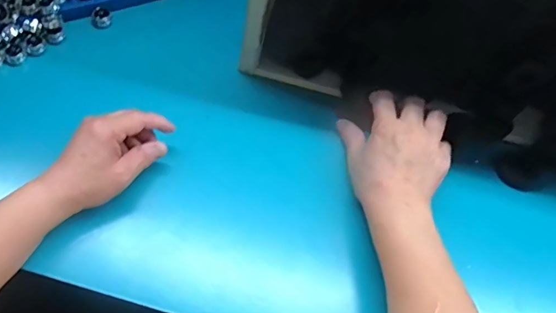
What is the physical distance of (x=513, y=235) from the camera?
505mm

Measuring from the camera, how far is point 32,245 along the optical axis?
13.88 inches

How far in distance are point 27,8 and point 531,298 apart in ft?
2.054

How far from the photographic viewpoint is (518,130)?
1.734ft

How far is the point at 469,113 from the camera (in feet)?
1.723

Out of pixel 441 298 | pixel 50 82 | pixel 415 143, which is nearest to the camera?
pixel 441 298

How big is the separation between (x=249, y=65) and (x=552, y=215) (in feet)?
1.181

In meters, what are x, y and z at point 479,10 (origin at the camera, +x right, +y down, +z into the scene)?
(0.194, -0.146, 0.489)

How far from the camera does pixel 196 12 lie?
562 mm

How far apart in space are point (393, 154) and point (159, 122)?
0.736 ft

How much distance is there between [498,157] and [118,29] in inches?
18.43

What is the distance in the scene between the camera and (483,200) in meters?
0.514

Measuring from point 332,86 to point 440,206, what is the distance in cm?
17.5

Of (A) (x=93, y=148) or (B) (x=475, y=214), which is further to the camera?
(B) (x=475, y=214)

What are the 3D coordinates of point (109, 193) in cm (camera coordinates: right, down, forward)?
(-15.9, 3.4, 37.9)

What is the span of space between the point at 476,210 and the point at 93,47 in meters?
0.487

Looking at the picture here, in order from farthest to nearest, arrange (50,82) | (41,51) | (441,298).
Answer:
(50,82)
(41,51)
(441,298)

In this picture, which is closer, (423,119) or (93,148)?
(93,148)

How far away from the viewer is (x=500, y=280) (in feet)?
1.540

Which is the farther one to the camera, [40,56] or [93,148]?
[40,56]

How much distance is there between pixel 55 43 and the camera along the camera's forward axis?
494 millimetres

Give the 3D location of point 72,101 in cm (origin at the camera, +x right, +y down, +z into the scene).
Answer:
(-29.4, -8.0, 57.2)

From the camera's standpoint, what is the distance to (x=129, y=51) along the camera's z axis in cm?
55.1
